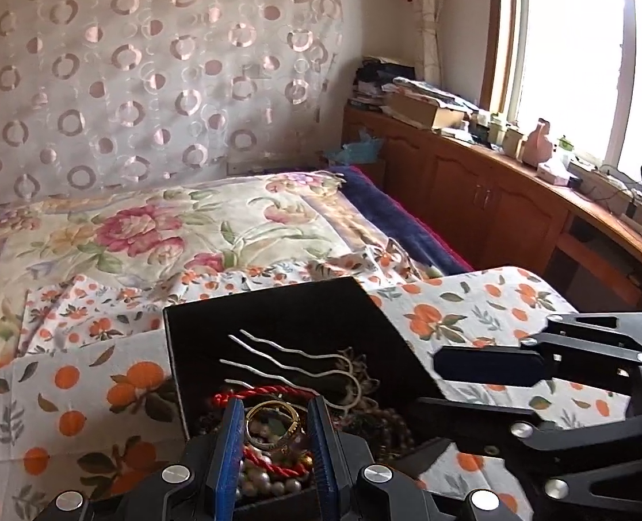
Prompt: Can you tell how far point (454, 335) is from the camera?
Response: ~29.1 centimeters

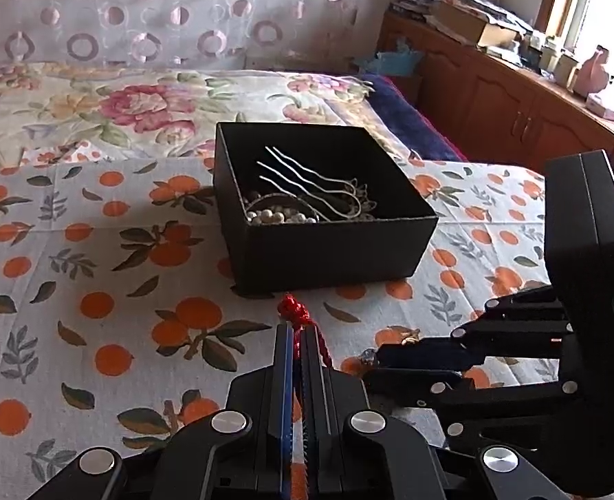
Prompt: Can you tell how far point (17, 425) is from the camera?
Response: ~16.1 centimeters

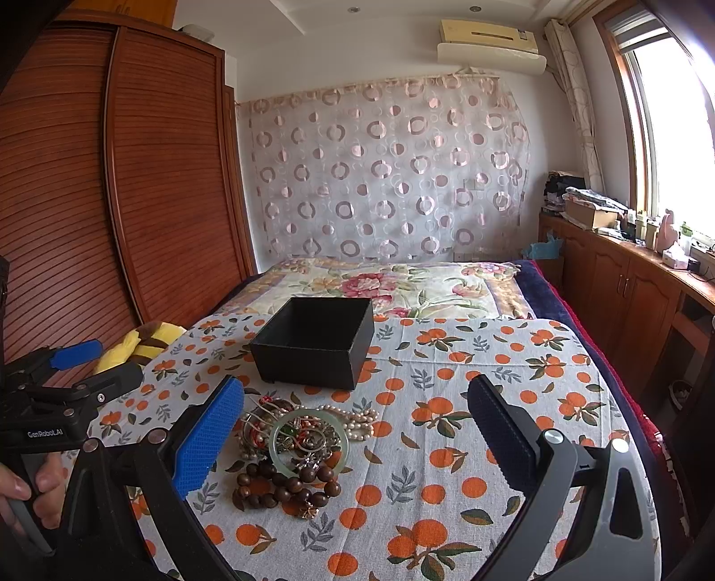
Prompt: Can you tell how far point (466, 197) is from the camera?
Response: ~189.1 centimeters

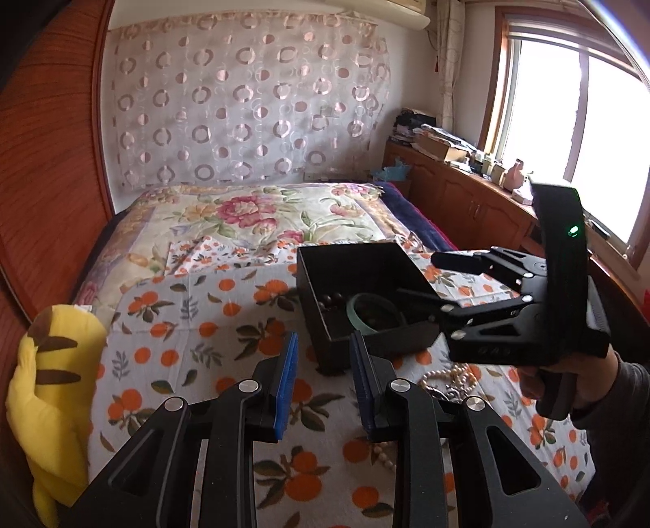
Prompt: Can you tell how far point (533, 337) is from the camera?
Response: ~9.7 centimeters

